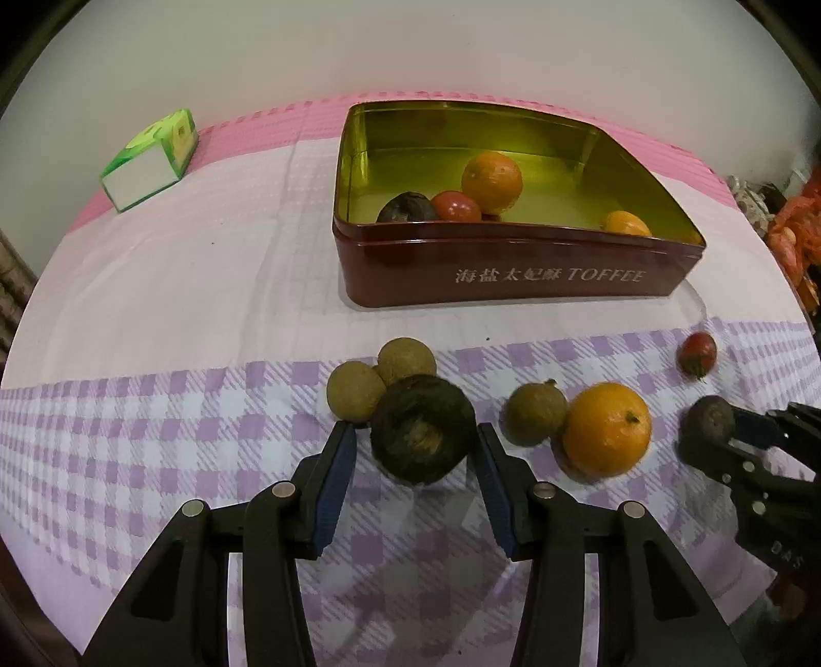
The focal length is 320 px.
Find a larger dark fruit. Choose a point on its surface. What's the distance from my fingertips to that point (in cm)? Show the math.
Where the fingertips would meet: pixel (411, 429), depth ≈ 13.1 cm
Larger dark fruit: pixel (423, 422), depth ≈ 10.5 cm
Ahead = object depth - fingertip depth = 10.5 - 13.1 = -2.6 cm
Right of the fingertips ≈ 0.4 cm
Down from the fingertips ≈ -0.9 cm
Distance = sqrt(ahead^2 + right^2 + down^2) = sqrt((-2.6)^2 + 0.4^2 + (-0.9)^2) = 2.8 cm
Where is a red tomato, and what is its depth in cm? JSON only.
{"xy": [454, 207], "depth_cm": 16.2}
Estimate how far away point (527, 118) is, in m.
0.215
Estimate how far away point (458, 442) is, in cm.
10.6
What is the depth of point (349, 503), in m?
0.114
